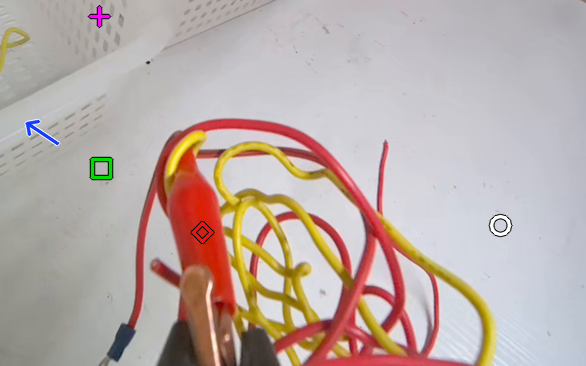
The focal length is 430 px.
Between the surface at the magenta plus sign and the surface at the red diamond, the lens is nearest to the surface at the red diamond.
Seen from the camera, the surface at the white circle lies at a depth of 14 in.
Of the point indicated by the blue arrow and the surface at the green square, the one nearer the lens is the point indicated by the blue arrow.
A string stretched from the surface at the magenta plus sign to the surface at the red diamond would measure 9 in.
